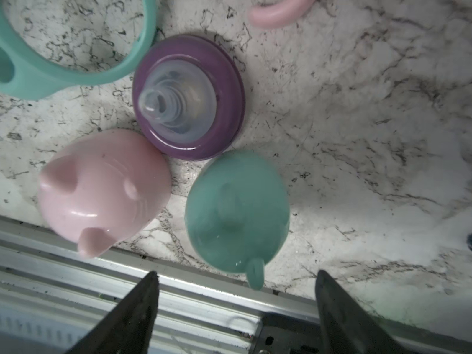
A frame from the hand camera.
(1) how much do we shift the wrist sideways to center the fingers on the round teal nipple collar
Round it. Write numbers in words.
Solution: Eleven centimetres to the left
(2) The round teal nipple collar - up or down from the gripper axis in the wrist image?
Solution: Up
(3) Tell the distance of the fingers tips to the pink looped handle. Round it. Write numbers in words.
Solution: Thirteen centimetres
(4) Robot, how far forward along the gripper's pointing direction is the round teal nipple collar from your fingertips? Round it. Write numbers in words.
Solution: Four centimetres
